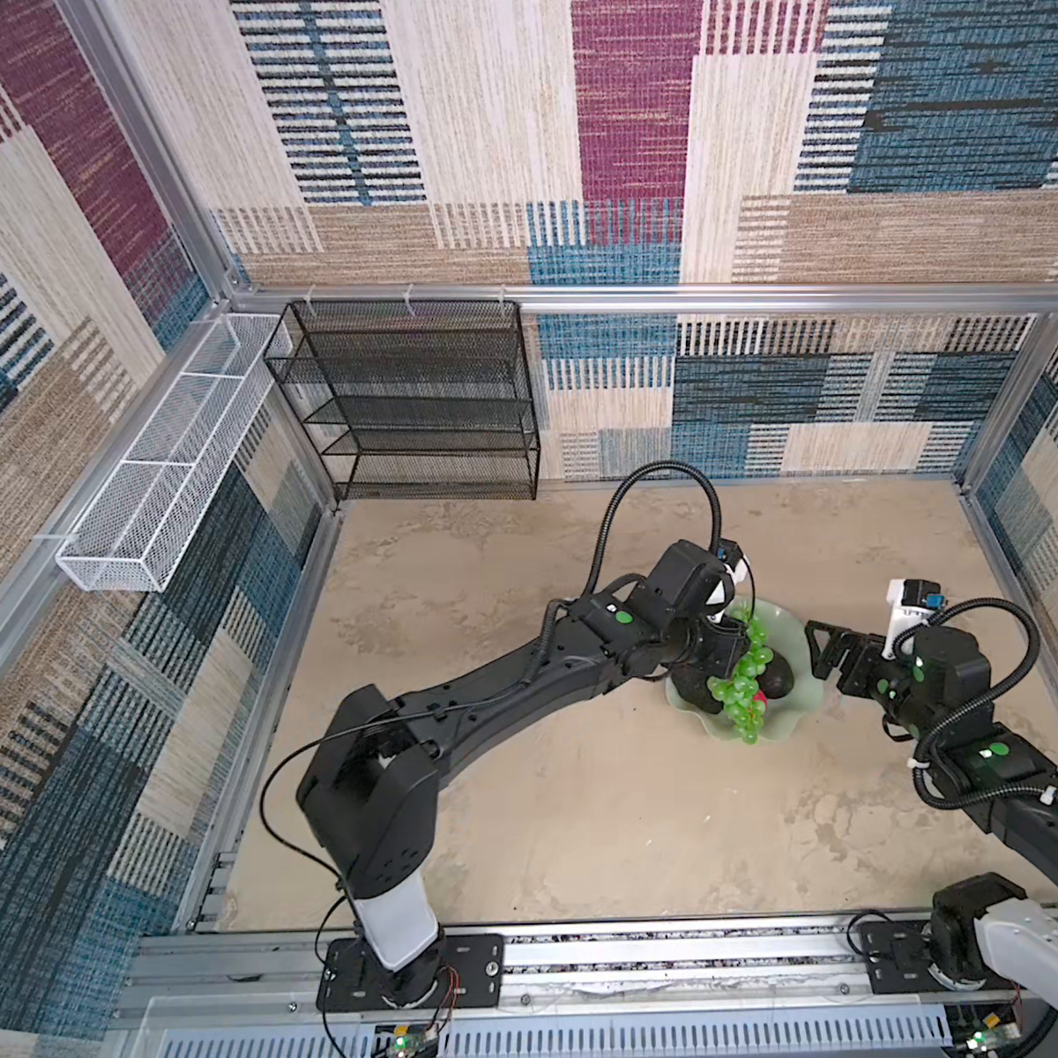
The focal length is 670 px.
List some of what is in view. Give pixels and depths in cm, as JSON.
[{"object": "aluminium corner frame post", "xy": [1016, 410], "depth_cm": 112.4}, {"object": "black wire mesh shelf rack", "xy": [400, 399], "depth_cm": 112.3}]
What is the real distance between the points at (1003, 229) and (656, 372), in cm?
52.4
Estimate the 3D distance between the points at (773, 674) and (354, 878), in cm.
60.4
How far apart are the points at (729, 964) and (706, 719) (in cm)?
27.6
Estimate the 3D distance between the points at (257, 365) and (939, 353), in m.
1.006
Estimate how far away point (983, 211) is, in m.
0.893
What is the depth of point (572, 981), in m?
0.746
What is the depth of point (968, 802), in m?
0.581
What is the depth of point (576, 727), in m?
0.938
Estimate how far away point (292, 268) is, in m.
0.935
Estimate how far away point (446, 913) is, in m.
0.794
